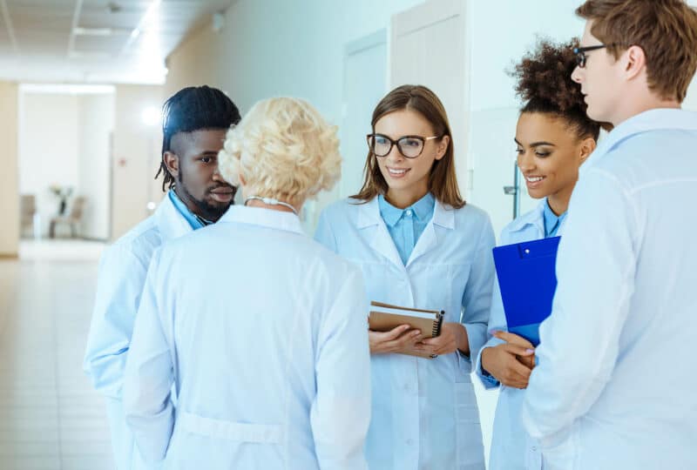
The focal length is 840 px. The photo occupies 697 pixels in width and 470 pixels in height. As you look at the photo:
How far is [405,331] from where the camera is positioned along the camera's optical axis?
205cm

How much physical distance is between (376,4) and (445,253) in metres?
3.53

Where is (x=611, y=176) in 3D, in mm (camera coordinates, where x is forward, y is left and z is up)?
(1435, -447, 100)

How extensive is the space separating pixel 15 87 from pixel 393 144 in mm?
16507

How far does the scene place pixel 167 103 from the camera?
6.74ft

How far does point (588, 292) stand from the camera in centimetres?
144

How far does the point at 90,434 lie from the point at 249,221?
406 cm

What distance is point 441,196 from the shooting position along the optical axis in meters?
2.30

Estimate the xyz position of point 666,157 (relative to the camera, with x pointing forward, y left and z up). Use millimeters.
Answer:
(1449, -548, 133)

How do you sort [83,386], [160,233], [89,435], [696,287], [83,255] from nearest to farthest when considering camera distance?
[696,287]
[160,233]
[89,435]
[83,386]
[83,255]

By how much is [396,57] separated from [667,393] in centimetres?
383

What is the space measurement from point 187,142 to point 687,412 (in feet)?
3.98

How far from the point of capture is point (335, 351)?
151 centimetres

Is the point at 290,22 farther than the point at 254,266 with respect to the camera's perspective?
Yes

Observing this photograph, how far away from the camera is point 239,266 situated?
1503 millimetres

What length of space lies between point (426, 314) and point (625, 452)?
65 cm

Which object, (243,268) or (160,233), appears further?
(160,233)

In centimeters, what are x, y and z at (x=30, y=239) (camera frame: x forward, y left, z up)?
(2233, 844, -13)

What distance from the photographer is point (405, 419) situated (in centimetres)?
214

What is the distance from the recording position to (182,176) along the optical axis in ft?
6.51

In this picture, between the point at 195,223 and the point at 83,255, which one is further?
the point at 83,255

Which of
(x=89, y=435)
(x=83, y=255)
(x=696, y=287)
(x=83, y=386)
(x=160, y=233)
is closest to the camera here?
(x=696, y=287)

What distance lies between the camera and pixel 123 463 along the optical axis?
6.25 ft
